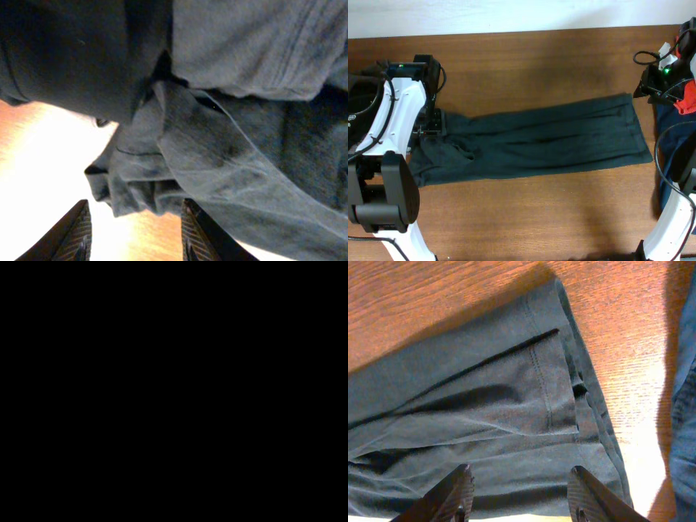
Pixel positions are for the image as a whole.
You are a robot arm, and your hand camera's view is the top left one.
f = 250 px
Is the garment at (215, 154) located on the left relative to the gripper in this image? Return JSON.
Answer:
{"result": false}
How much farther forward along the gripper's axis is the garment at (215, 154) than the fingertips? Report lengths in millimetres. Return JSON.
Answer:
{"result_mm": 47}
